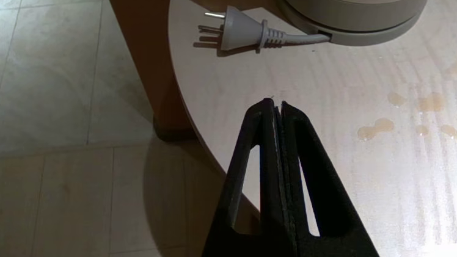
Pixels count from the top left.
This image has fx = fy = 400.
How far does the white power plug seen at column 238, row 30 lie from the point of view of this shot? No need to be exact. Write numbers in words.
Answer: thirty-three centimetres
